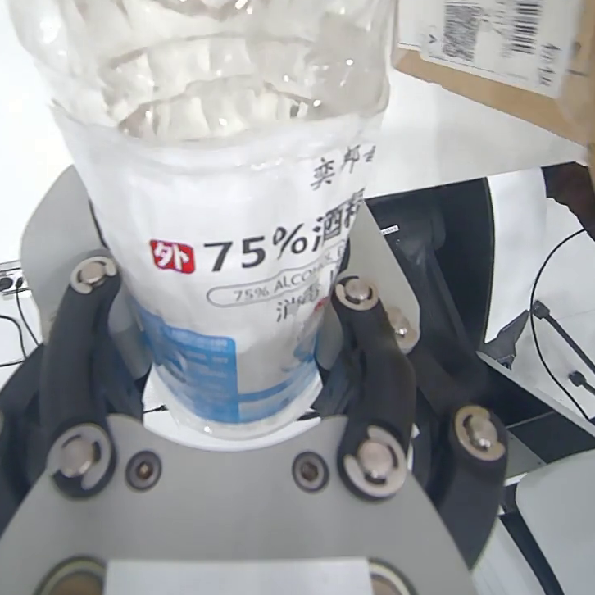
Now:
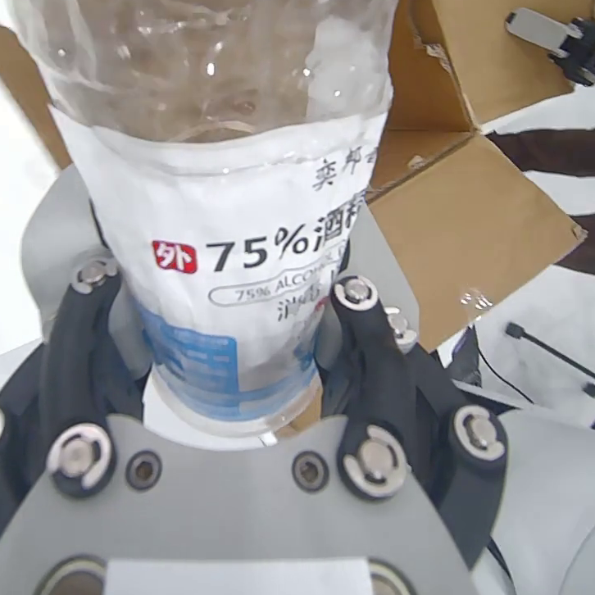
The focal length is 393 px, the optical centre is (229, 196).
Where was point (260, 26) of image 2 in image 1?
moved
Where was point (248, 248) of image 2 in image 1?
moved
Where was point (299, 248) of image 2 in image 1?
moved
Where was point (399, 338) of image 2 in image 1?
on the gripper
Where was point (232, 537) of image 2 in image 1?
on the gripper
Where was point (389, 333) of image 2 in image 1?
on the gripper
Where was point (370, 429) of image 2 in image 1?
on the gripper
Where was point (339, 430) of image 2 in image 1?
on the gripper
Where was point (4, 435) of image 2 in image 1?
on the gripper
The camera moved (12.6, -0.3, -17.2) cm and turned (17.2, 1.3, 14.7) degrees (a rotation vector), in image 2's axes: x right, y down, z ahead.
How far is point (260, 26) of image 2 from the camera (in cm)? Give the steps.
In image 1: it moved, so can't triangulate
Depth by eye: about 6.0 cm
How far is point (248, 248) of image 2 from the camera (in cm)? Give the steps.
In image 1: it moved, so can't triangulate
Depth by eye: about 7.3 cm
